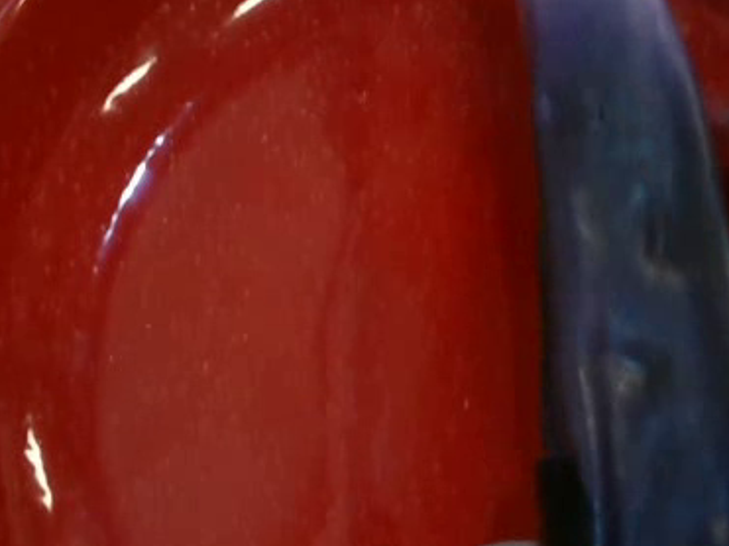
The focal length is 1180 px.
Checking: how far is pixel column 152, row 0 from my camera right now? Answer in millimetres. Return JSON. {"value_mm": 252}
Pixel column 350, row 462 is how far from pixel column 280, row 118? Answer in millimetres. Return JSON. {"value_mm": 75}
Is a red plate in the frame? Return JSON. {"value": true}
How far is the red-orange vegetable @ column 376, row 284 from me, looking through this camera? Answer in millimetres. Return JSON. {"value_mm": null}
